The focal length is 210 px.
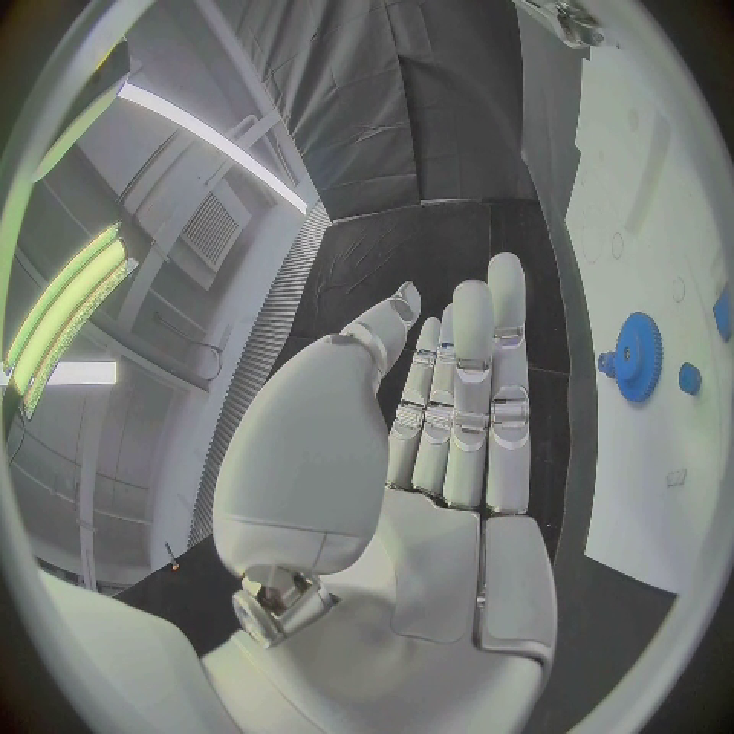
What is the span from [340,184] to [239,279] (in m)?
1.039

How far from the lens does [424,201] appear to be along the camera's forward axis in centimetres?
105.7

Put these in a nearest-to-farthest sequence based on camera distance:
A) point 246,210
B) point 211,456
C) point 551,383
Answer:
point 551,383 < point 211,456 < point 246,210

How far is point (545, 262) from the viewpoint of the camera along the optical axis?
2.185ft

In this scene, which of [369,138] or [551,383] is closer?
[551,383]

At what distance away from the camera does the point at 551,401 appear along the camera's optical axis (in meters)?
0.532

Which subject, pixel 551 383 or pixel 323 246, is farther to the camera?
pixel 323 246

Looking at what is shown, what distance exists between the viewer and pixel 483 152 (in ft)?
2.417

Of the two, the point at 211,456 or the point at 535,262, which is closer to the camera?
the point at 535,262

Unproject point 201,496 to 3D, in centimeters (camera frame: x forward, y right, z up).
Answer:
(105.0, -118.5, -71.7)

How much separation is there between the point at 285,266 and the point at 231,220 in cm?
73.2

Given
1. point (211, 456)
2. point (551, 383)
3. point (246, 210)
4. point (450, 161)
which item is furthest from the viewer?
point (246, 210)

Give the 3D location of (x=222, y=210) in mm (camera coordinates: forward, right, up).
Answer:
(1340, -1299, 1106)

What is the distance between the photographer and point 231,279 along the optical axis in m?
1.465

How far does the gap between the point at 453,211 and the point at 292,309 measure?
1.029 meters

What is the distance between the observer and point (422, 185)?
998mm

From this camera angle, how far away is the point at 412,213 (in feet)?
3.459

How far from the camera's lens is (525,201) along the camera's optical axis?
0.793 metres

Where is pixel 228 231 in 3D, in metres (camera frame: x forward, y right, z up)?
(1.424, -1.253, 0.962)

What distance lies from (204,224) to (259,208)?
2.007 feet

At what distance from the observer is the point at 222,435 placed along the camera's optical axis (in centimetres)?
113.0

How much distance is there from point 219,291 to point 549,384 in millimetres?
2152

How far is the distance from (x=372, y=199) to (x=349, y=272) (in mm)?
460
